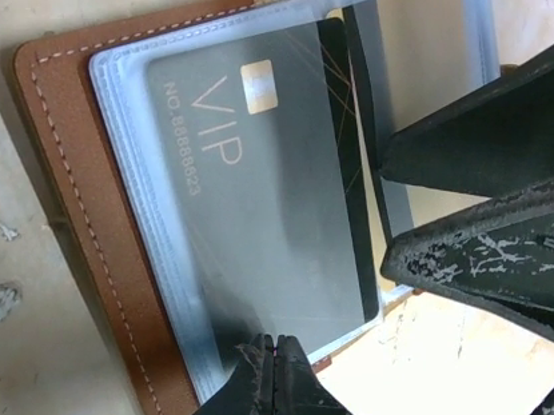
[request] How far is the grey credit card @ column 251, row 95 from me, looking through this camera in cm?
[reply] 13.6 centimetres
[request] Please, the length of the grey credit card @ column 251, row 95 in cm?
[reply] 8.3 centimetres
